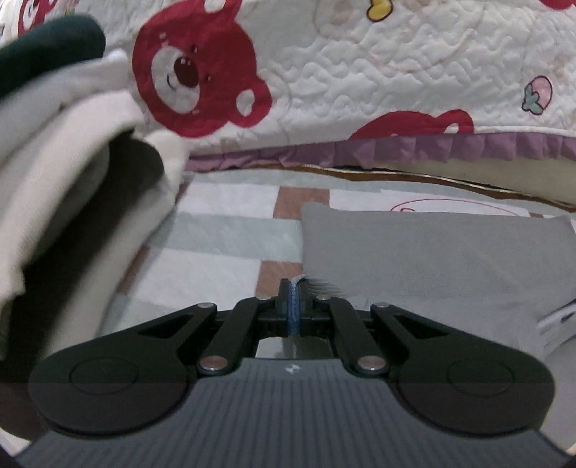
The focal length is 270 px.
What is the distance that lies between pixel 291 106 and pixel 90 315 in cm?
35.2

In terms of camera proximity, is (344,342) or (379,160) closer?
(344,342)

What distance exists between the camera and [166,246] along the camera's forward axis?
0.30 meters

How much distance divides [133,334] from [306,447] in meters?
0.06

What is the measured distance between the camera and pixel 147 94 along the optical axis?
0.35 meters

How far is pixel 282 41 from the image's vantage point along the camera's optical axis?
0.29m

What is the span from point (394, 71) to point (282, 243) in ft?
0.87

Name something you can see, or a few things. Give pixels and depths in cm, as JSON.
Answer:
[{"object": "grey knit garment", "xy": [432, 252], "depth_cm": 28.8}, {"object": "quilted bear-print cover", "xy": [360, 72], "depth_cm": 30.5}, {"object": "checked bed cover", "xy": [216, 234], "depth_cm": 31.2}]

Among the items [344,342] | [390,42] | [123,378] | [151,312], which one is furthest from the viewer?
[390,42]

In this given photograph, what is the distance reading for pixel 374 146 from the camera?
37.7 centimetres

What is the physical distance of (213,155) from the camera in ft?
1.36

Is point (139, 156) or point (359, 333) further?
point (139, 156)

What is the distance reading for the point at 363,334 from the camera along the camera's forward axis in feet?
0.24

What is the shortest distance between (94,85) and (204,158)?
0.825 feet

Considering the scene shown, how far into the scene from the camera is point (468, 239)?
30.2 cm

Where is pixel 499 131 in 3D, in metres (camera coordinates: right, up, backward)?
(0.325, 0.145, -0.309)

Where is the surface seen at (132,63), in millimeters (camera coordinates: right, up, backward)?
(-247, 252, -314)

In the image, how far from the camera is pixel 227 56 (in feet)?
1.02
